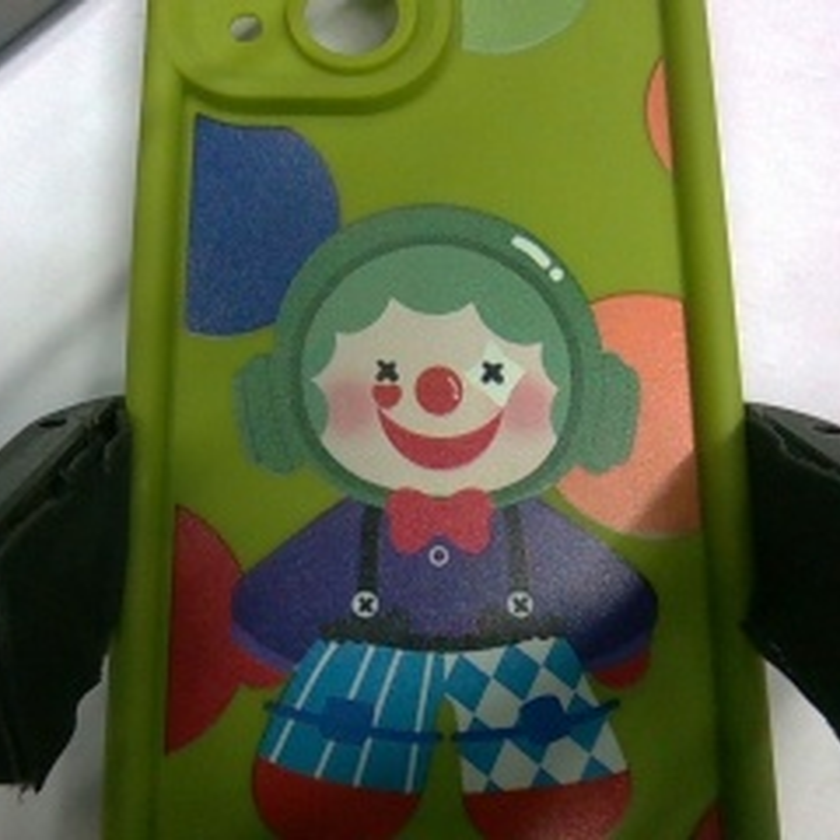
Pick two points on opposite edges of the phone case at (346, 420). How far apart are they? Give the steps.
Real size: about 6.7 cm
Endpoints: (134, 420), (740, 420)
Size in the image = 740 - 134 = 606 px
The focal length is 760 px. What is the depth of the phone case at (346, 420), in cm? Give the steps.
Distance from the camera = focal length * real size / size in the image = 760 * 6.7 / 606 = 8.4 cm
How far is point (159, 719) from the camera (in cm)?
7.8
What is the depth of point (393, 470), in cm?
8.4
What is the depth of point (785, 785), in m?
0.093
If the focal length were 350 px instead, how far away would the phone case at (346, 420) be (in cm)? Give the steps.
Distance from the camera = focal length * real size / size in the image = 350 * 6.7 / 606 = 3.9 cm
